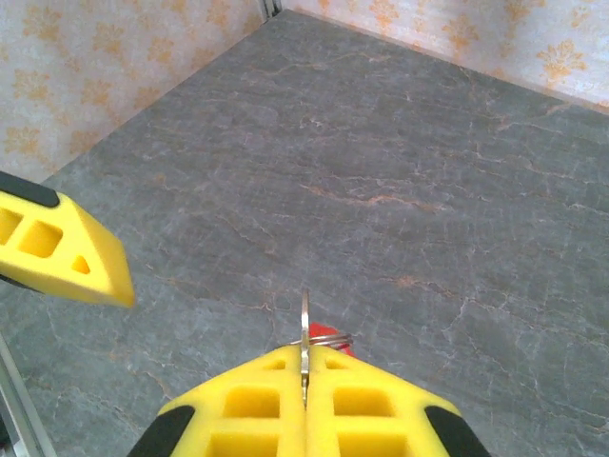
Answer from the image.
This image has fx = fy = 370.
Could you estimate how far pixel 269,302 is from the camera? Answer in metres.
0.41 m

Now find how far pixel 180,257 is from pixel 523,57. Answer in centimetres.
53 cm

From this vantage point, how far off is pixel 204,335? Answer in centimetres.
40 cm

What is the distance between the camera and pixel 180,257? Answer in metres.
0.46 m

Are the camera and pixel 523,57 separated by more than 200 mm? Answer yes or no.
yes

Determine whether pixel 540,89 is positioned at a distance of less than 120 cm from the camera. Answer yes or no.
yes

